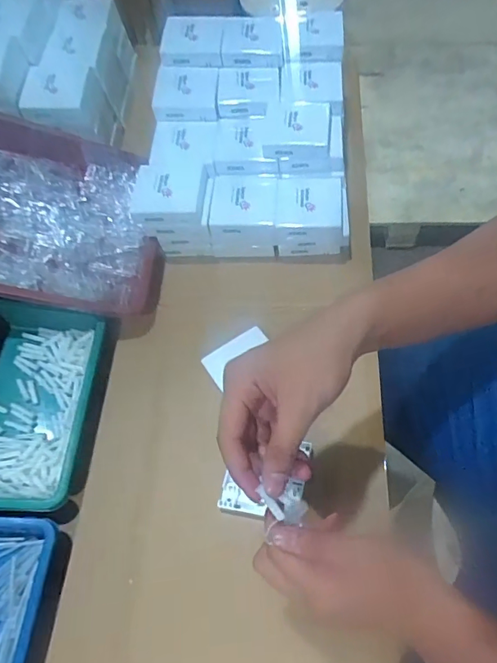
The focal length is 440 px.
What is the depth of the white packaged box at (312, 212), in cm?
60.2
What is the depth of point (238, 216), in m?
0.567
